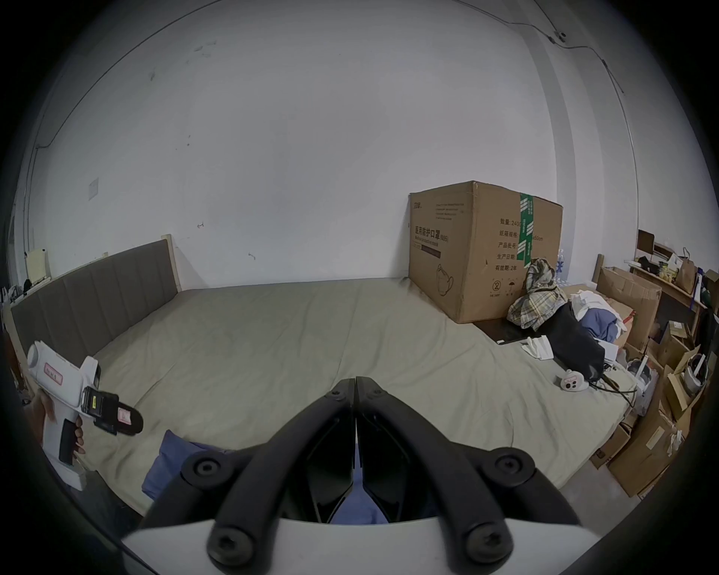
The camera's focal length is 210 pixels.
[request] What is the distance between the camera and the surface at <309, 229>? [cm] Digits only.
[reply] 112.0
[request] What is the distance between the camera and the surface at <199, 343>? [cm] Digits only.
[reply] 56.9
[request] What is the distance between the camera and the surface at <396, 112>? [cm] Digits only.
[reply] 92.9
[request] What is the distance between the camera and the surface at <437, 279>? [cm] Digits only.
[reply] 87.2
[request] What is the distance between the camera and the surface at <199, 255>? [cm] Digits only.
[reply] 106.9
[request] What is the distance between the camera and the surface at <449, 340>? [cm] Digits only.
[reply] 61.1
